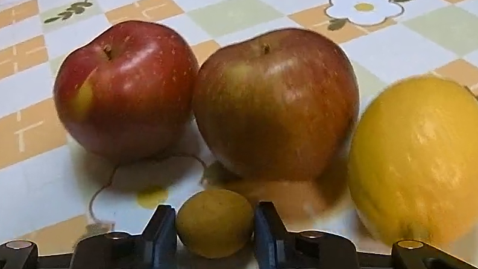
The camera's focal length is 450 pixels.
If a laser pointer's dot moved from the red apple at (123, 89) to the lemon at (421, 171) on a screen displaying this picture, would it travel left or right?

Right

To carry the red apple over to the lemon, should the arm head toward the left side of the frame?

No

